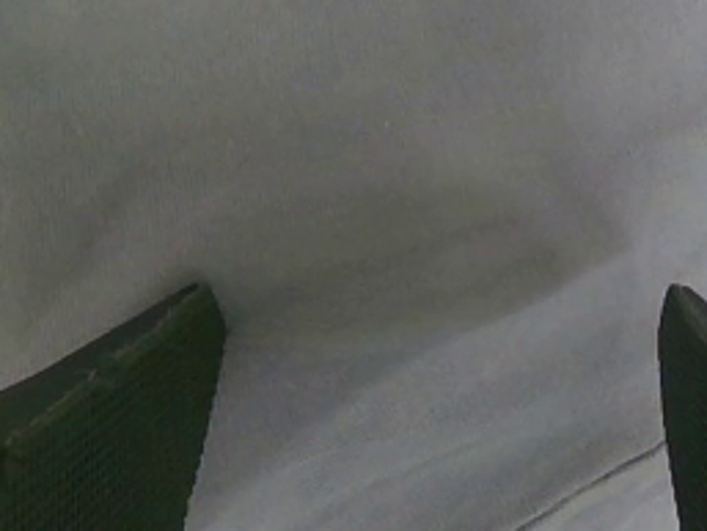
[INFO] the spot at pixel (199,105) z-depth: 14.3 centimetres
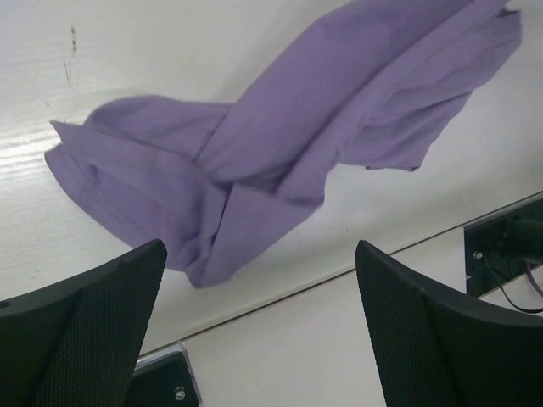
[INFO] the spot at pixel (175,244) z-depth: 32.3 centimetres
